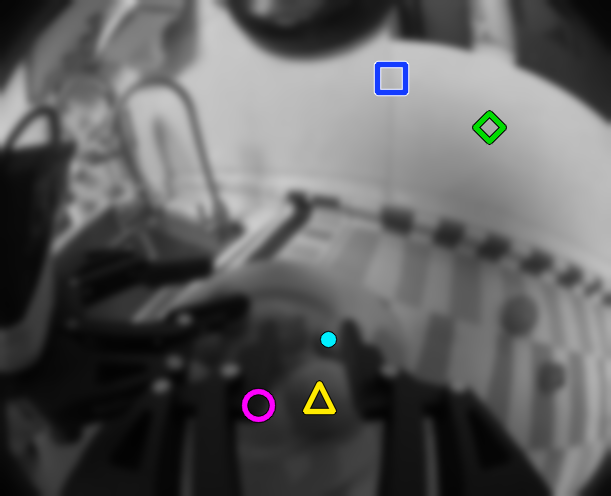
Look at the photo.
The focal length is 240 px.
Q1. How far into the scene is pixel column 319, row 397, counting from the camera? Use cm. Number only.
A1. 11.5

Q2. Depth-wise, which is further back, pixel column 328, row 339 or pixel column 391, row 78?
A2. pixel column 391, row 78

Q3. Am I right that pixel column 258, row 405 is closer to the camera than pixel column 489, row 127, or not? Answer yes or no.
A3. yes

